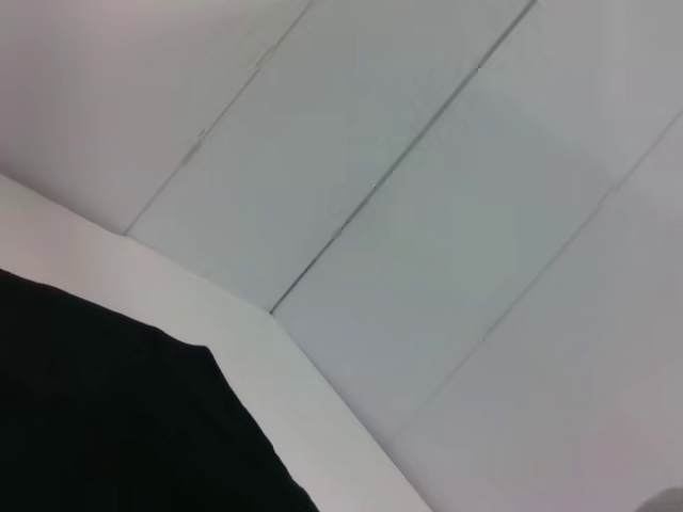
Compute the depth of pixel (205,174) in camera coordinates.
1075 mm
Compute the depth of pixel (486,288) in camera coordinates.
1117 mm
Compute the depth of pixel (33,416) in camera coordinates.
486 mm
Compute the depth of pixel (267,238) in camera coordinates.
1226 mm
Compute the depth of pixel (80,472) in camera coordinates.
472 mm
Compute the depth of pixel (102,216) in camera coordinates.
1008 mm
